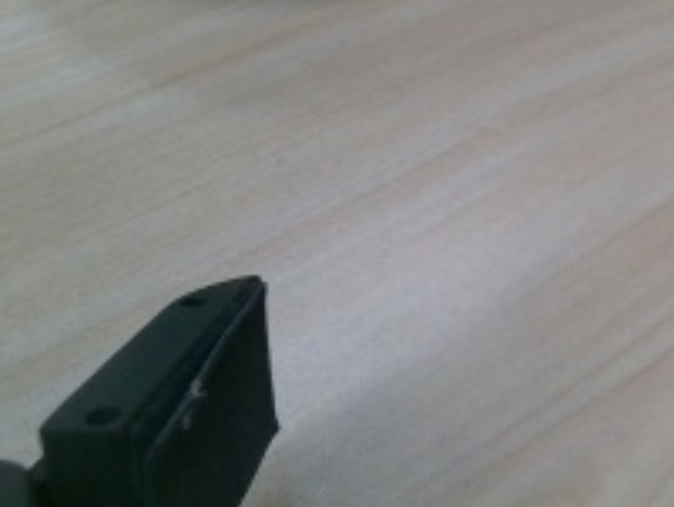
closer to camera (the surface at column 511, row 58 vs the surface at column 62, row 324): the surface at column 62, row 324
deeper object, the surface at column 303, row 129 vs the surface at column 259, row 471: the surface at column 303, row 129
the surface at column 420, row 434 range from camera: 0.13 metres
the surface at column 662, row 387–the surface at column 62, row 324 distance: 0.12 metres
